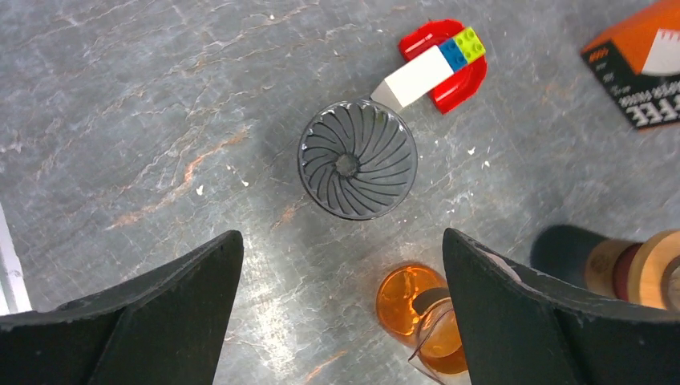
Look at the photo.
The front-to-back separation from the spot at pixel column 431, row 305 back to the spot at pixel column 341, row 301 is 9.2 cm.
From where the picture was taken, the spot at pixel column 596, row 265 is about 34.9 cm away.
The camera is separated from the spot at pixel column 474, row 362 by 11.2 cm.
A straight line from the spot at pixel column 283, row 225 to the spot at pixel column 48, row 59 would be 28.9 cm long.
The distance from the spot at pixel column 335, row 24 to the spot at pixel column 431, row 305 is 31.6 cm.
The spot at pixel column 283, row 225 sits 38.3 cm from the camera.
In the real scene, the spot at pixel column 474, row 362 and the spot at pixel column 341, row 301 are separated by 29.2 cm, point to point.
